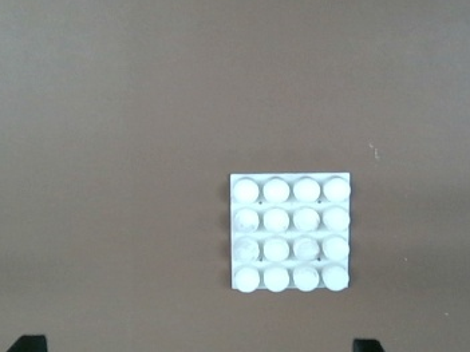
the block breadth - 5.0 in
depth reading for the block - 21.9 in
